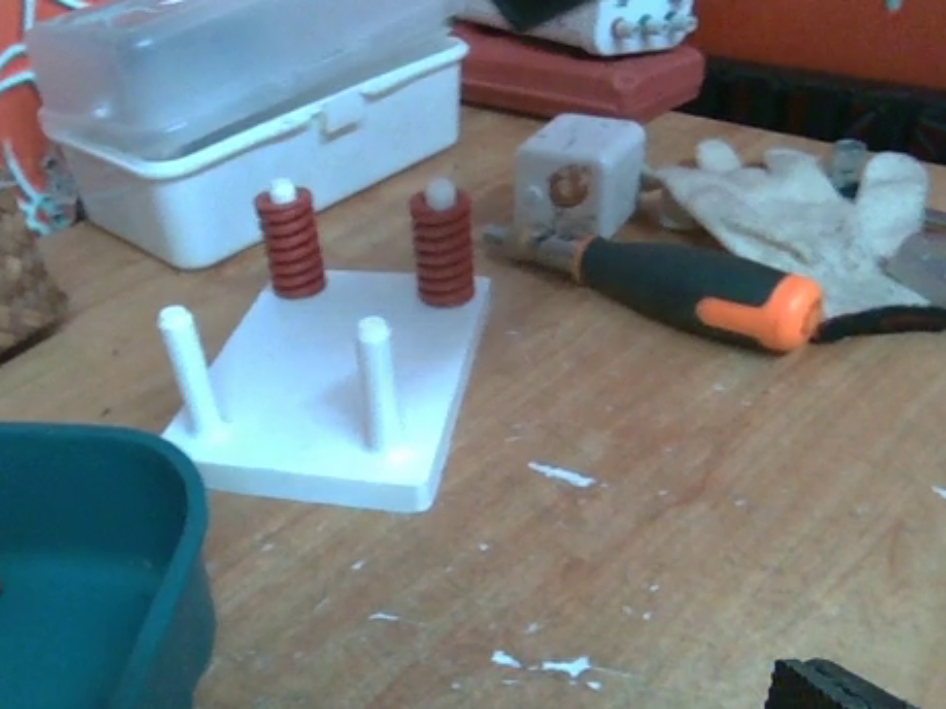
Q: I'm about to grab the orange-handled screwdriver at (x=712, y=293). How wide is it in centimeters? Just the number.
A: 3.4
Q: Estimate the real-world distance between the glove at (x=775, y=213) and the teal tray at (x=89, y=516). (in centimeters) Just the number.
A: 38.3
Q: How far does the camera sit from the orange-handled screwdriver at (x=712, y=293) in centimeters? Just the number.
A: 36.7
